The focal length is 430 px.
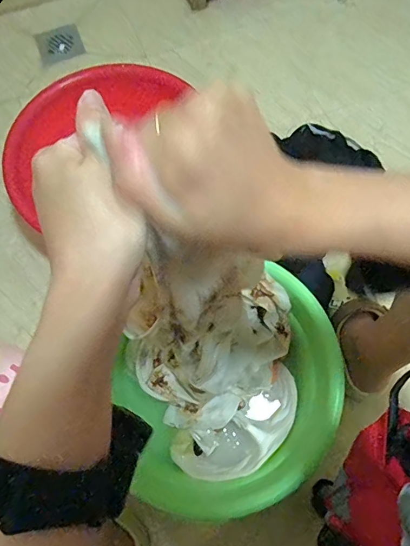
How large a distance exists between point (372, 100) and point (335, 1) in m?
0.269

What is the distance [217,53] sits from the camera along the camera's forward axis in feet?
2.975

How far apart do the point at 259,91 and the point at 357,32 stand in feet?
0.930

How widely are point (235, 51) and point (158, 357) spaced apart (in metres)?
0.662

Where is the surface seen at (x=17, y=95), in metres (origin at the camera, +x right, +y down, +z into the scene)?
(-0.395, -0.374, 0.899)

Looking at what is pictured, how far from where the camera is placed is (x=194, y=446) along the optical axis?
646 millimetres

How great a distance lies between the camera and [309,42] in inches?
36.72

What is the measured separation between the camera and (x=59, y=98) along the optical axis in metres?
0.736

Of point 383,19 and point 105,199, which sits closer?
point 105,199

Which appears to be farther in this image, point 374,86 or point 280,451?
point 374,86

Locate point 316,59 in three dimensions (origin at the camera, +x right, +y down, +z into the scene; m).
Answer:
(0.238, -0.457, 0.913)

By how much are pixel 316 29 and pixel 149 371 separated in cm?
83.0

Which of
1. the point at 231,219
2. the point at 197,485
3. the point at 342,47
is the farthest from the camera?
the point at 342,47

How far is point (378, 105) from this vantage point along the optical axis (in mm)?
889

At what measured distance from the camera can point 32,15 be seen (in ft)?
3.136

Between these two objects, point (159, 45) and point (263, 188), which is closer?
point (263, 188)

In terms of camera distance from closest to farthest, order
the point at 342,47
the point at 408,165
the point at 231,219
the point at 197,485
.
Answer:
1. the point at 231,219
2. the point at 197,485
3. the point at 408,165
4. the point at 342,47

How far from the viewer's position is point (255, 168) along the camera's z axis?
0.212 meters

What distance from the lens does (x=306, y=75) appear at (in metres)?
0.903

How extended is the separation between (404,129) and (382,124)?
0.048m

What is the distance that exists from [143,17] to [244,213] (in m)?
0.954

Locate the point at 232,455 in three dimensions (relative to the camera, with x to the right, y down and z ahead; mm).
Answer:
(42, 277, 646)

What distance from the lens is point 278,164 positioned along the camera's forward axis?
22.7 cm
